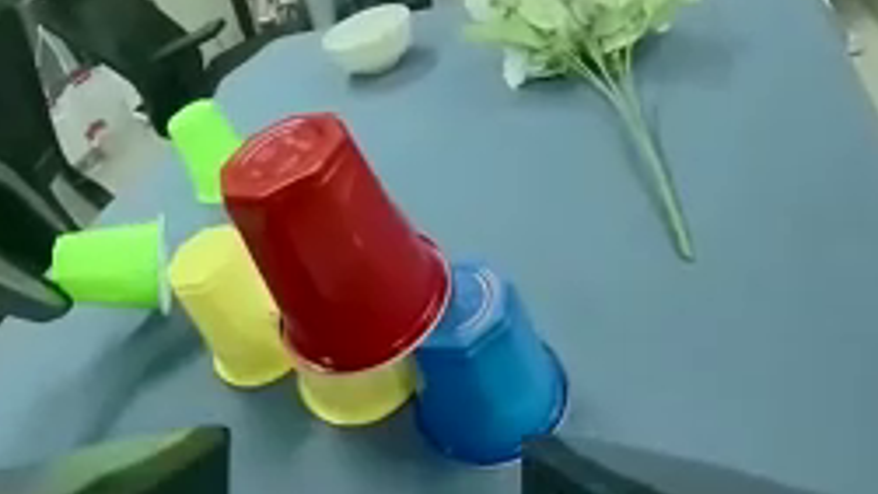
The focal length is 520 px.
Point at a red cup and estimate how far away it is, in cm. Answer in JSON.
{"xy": [355, 282], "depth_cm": 17.6}
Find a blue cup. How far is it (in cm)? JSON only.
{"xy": [494, 387], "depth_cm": 20.1}
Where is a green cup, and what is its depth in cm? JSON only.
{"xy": [197, 131], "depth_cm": 45.8}
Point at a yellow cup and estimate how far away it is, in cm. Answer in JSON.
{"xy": [222, 292], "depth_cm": 27.4}
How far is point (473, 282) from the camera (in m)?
0.206
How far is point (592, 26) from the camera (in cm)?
41.0
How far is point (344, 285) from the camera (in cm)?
17.6
